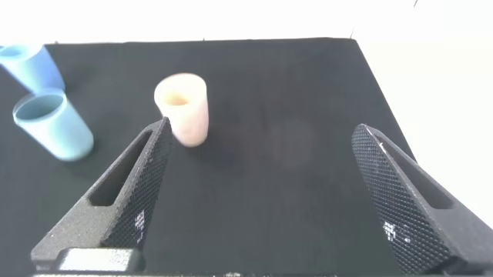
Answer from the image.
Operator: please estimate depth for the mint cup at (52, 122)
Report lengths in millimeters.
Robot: 365mm
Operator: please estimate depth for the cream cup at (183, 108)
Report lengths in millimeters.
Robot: 365mm
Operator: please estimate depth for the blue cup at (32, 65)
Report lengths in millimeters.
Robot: 477mm
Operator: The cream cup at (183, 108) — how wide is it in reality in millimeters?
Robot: 76mm
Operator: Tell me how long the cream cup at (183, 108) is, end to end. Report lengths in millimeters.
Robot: 115mm
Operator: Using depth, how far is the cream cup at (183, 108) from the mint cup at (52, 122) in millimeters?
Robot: 195mm
